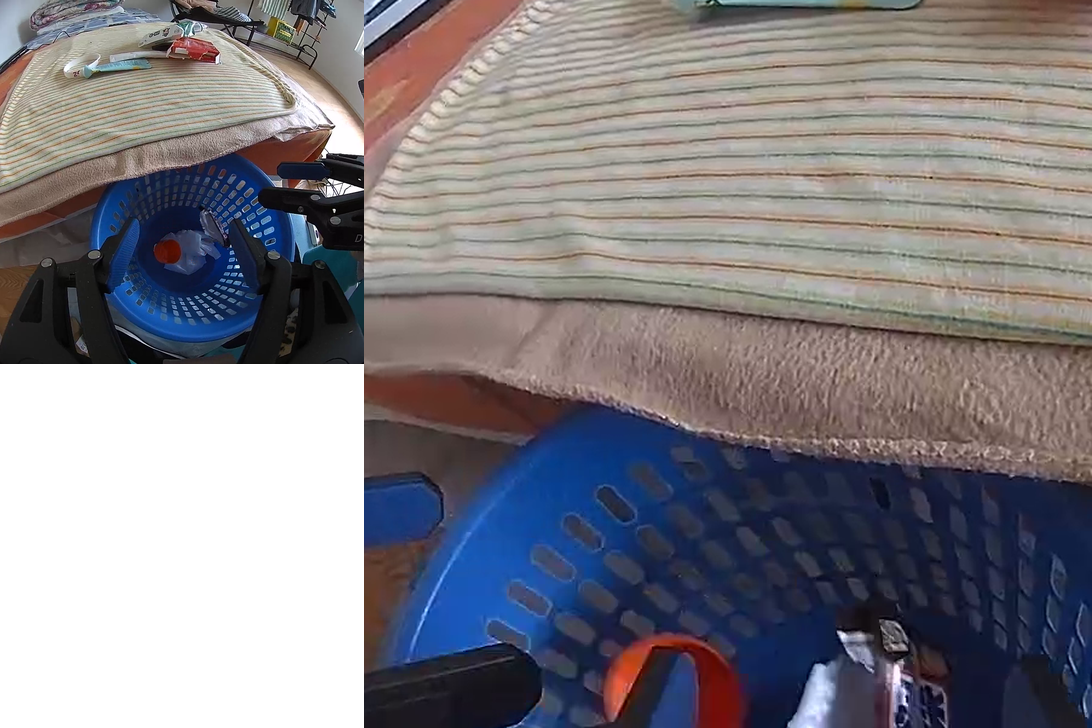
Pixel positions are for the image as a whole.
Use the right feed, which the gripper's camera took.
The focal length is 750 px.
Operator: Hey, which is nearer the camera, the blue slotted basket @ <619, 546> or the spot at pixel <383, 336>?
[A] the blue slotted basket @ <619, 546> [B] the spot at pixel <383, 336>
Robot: B
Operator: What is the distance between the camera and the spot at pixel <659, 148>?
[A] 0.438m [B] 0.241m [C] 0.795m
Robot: B
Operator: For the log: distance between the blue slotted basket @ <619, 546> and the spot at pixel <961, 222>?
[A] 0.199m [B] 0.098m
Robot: A
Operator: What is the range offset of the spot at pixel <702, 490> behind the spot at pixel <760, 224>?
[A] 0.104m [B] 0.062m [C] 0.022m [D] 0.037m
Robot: A
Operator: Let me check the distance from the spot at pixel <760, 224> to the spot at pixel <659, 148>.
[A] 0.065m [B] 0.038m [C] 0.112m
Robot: A
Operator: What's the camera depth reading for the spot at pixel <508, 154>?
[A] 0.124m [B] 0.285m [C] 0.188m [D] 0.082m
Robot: B
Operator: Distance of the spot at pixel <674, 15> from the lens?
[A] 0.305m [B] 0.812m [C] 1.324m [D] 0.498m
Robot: A
